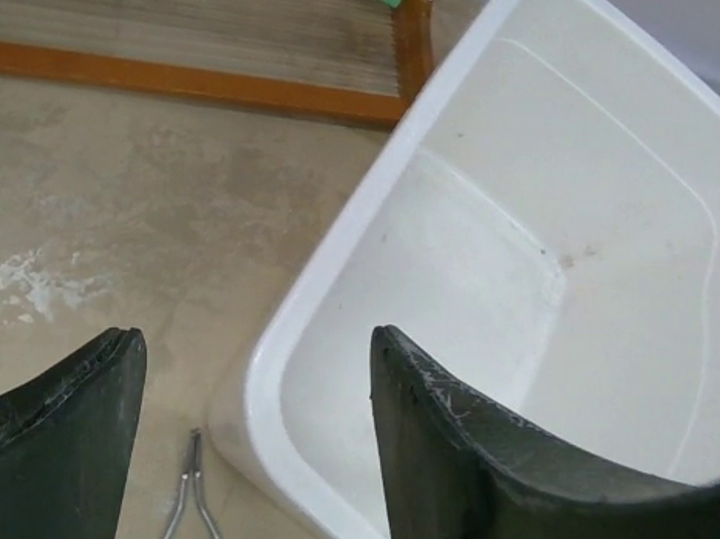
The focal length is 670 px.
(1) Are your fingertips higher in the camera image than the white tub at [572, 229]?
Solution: No.
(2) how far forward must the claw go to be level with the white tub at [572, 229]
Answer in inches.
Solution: About 10.4 inches along the axis.
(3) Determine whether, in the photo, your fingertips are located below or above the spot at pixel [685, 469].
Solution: In the photo, the fingertips are above the spot at pixel [685, 469].
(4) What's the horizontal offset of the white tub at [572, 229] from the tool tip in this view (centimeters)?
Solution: About 22.9 centimeters to the right, I think.
